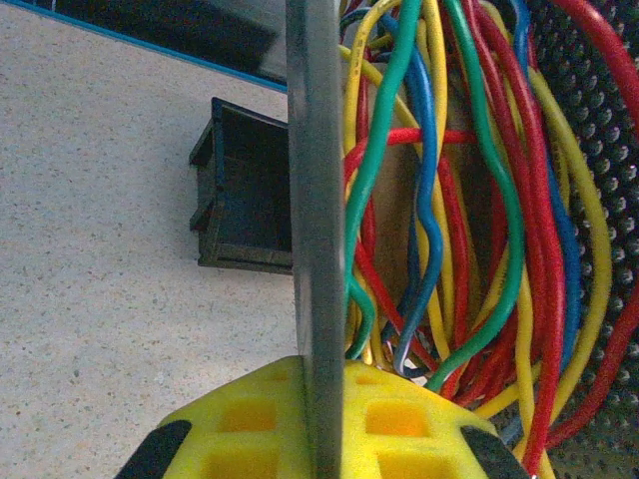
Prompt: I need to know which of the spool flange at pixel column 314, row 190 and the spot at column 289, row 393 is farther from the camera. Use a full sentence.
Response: From the camera's viewpoint, the farther of the spool flange at pixel column 314, row 190 and the spot at column 289, row 393 is the spot at column 289, row 393.

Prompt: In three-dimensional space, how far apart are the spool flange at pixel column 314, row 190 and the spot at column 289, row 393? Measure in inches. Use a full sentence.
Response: Between the spool flange at pixel column 314, row 190 and the spot at column 289, row 393, the distance is 1.7 inches.

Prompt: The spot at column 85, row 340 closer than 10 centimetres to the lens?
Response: No

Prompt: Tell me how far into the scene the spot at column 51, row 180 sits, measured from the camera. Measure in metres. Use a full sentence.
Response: The distance between the lens and the spot at column 51, row 180 is 0.359 metres.

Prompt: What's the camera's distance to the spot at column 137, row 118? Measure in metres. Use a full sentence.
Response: Measured from the camera, the spot at column 137, row 118 is 0.449 metres away.

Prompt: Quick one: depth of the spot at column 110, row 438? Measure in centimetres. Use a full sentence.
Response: In camera coordinates, the spot at column 110, row 438 has a depth of 29.5 centimetres.

